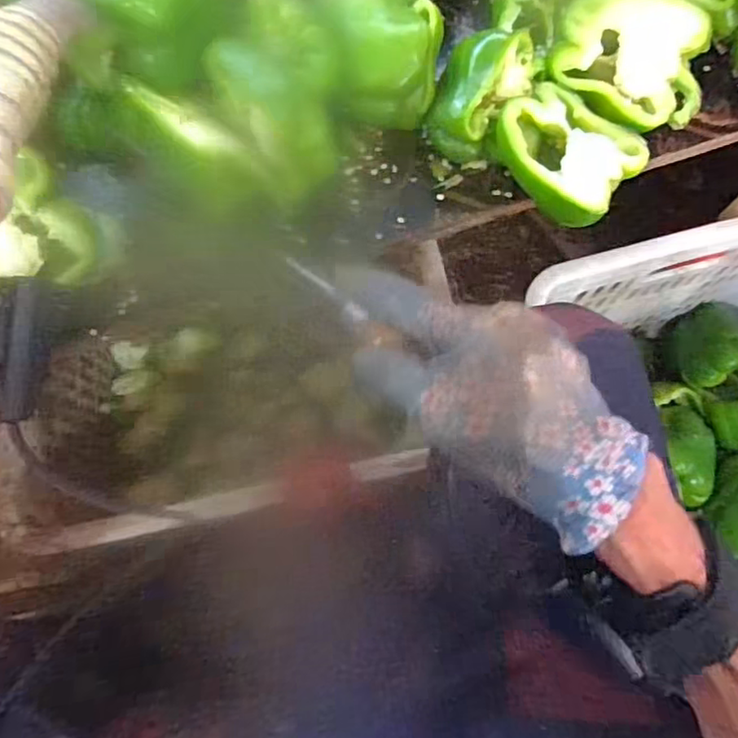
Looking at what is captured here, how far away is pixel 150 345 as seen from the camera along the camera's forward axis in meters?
0.67

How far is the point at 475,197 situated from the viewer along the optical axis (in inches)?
17.03

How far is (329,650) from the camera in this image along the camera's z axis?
16.64 inches

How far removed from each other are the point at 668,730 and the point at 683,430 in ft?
1.30

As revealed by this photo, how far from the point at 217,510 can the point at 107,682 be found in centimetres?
11.6

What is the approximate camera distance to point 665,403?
70.0 cm

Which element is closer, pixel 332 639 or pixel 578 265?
pixel 332 639

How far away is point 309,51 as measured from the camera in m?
0.38

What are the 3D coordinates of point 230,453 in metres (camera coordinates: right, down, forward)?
(-0.143, 0.081, 0.669)

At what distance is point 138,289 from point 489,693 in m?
0.51

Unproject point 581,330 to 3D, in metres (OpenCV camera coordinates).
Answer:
(0.131, -0.027, 0.376)

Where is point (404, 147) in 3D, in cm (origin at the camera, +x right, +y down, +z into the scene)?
(2.6, -16.0, 42.3)

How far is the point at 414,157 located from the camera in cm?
42.6

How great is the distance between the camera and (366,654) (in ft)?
1.37

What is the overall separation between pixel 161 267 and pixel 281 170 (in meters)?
0.33

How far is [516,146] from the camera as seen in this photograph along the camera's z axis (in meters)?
0.37

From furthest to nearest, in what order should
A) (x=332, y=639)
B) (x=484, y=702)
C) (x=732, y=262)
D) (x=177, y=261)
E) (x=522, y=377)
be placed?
(x=177, y=261) > (x=732, y=262) > (x=332, y=639) > (x=484, y=702) > (x=522, y=377)

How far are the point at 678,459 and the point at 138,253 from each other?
61.6 centimetres

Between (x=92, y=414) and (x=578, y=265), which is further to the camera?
(x=92, y=414)

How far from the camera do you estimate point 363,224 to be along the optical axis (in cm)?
43.8

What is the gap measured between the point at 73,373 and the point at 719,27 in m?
0.63

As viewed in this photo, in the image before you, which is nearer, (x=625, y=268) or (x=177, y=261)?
(x=625, y=268)

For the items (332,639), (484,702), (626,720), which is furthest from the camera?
(332,639)
